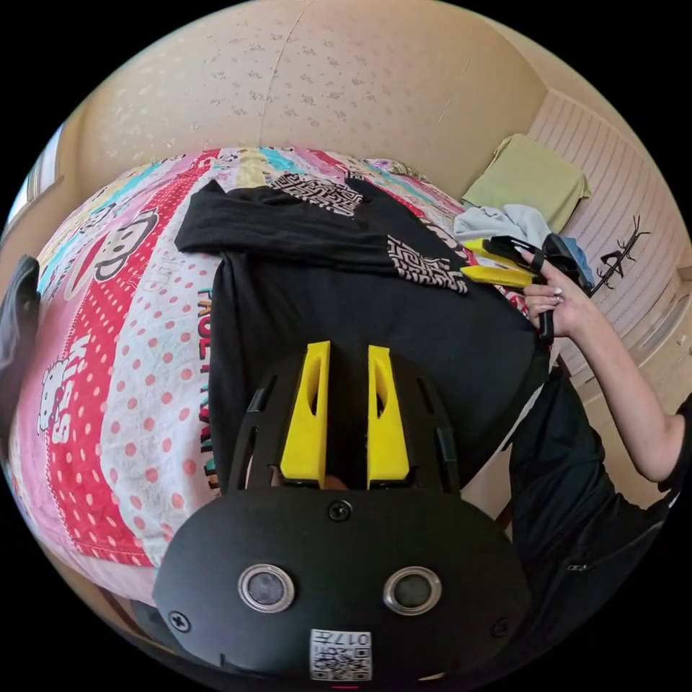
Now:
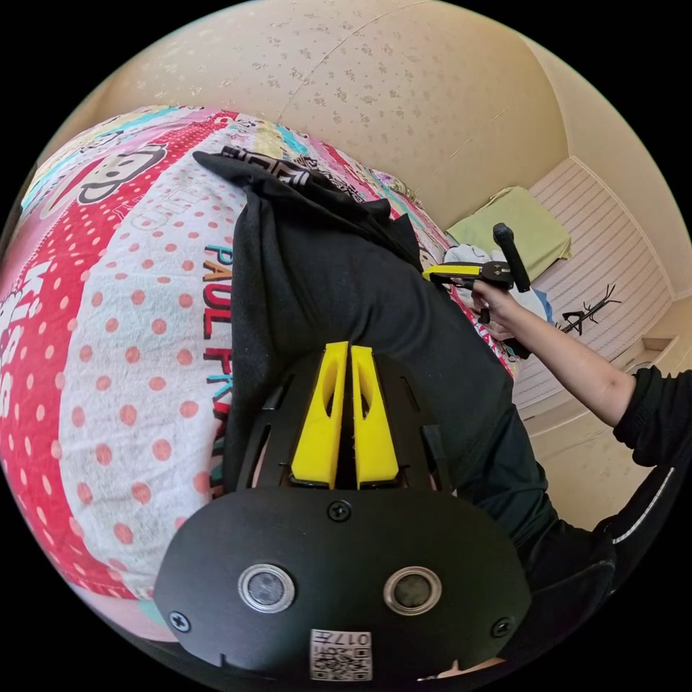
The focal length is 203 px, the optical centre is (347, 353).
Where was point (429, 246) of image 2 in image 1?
[439, 219]
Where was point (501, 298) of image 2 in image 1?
moved
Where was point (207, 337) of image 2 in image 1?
[202, 358]
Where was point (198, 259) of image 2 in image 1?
[194, 302]
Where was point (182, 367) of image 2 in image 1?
[184, 382]
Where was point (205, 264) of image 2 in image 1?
[199, 304]
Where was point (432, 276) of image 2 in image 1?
moved
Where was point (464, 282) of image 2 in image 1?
moved
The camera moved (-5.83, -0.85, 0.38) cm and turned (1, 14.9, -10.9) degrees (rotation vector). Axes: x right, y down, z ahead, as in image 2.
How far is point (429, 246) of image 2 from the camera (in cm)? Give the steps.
Match in image 1: (439, 219)
Lens distortion: too large to triangulate
Depth ≈ 59.7 cm
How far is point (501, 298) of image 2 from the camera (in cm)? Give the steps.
Match in image 1: it moved, so can't triangulate
Depth ≈ 27.8 cm
